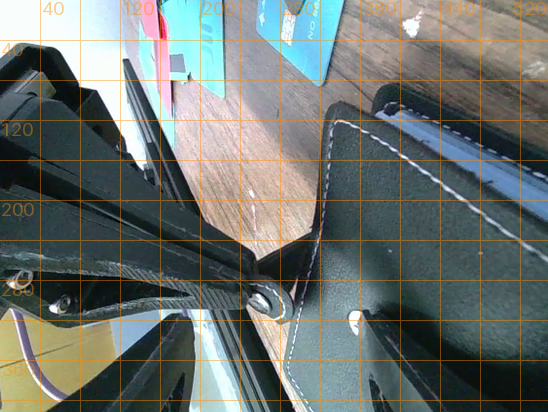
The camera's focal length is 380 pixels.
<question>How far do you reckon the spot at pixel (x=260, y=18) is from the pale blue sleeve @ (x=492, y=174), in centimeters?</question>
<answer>12.0</answer>
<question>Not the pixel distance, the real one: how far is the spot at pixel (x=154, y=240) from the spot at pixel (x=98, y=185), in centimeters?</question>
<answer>2.1</answer>
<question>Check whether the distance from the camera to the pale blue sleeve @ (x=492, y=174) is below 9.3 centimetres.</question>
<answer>yep</answer>
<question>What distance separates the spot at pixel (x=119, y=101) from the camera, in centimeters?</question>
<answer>63.3</answer>
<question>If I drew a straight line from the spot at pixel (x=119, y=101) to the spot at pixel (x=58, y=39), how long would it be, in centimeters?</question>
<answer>12.9</answer>
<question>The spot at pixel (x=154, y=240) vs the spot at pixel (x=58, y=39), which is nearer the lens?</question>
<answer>spot at pixel (x=154, y=240)</answer>
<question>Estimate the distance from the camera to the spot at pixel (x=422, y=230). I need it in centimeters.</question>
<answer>7.1</answer>
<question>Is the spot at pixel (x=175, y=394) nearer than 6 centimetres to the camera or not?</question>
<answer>nope</answer>
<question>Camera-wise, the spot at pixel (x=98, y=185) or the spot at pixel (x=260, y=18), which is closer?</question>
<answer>spot at pixel (x=98, y=185)</answer>
